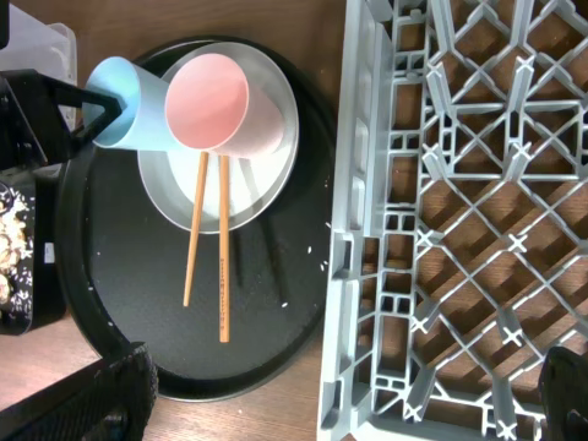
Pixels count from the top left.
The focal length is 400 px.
Question: Let me know the depth of the light blue cup.
a. 53.3cm
b. 21.2cm
c. 33.6cm
Answer: c

Question: Operator check: the light blue cup left or right of TCP?
a. right
b. left
Answer: b

